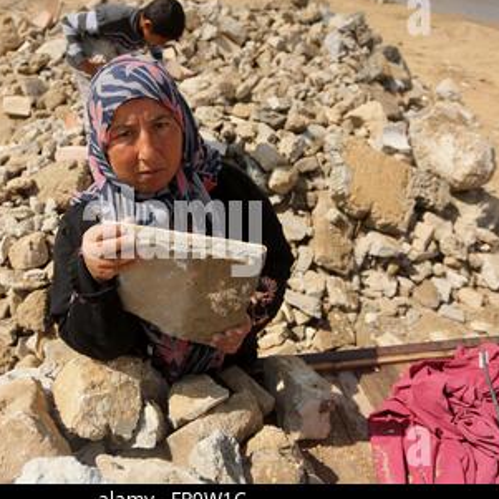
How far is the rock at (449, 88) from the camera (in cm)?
663.7
